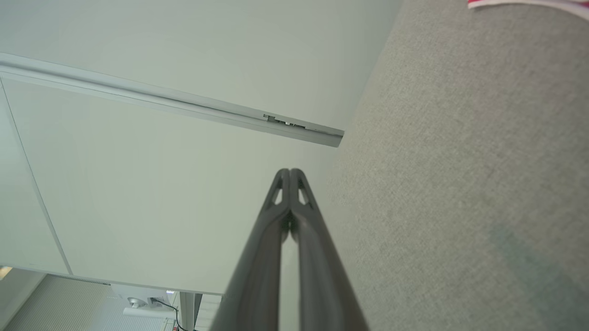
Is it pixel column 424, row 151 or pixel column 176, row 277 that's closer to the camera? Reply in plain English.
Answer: Pixel column 424, row 151, by the look of it.
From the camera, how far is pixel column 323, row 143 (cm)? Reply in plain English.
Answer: Close to 72.8 cm.
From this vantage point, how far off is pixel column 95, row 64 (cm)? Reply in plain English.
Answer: It's 60.8 cm away.
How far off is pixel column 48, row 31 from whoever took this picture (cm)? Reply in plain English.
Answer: Approximately 55.6 cm.
